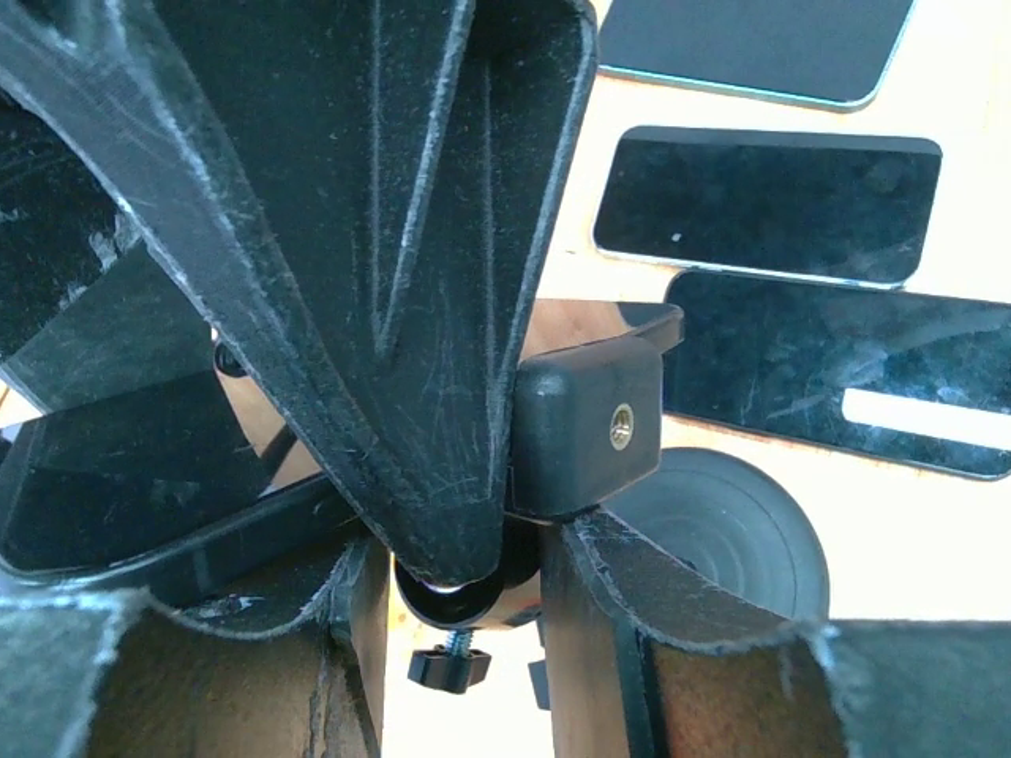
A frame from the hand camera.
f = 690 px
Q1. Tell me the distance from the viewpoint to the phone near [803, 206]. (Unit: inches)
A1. 12.1 in.

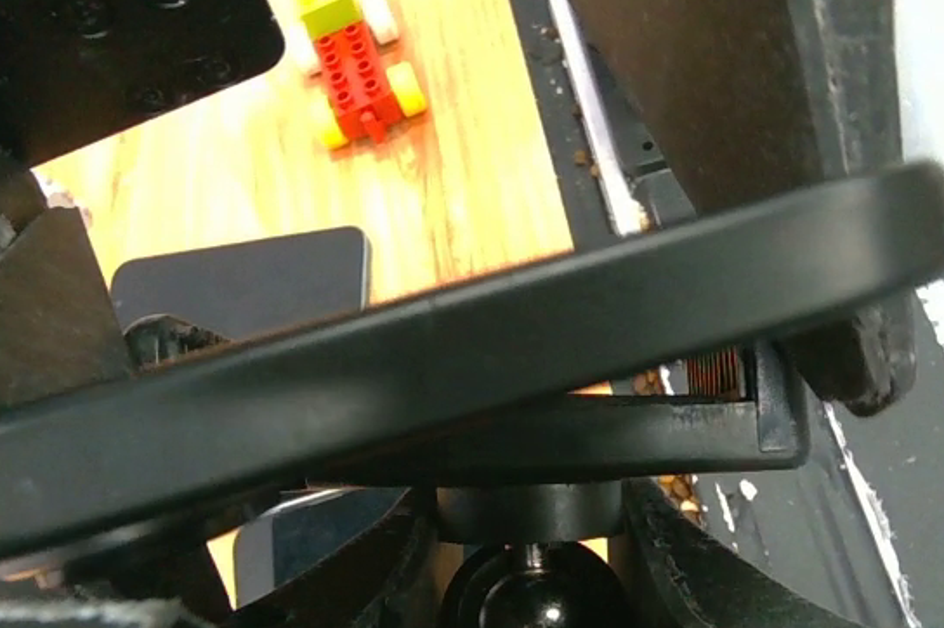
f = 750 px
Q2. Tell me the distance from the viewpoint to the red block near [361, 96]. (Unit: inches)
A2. 15.8 in.

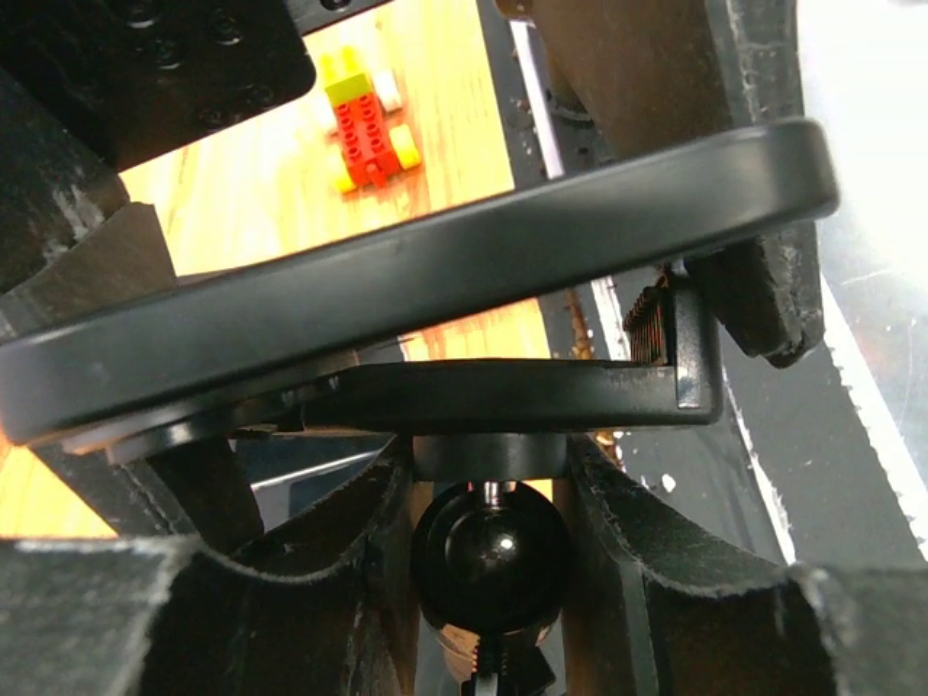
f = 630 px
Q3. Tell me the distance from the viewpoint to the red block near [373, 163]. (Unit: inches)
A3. 16.4 in.

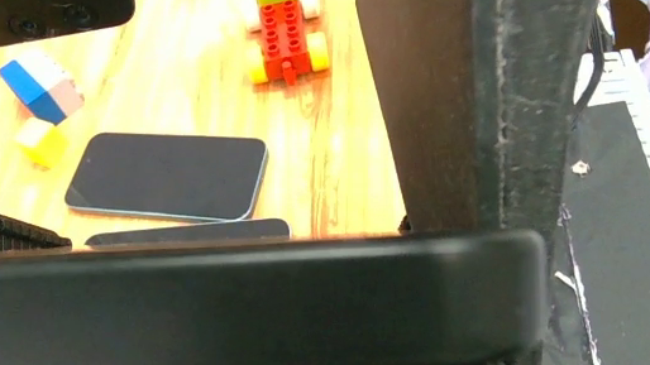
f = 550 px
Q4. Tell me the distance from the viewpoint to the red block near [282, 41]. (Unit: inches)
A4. 16.2 in.

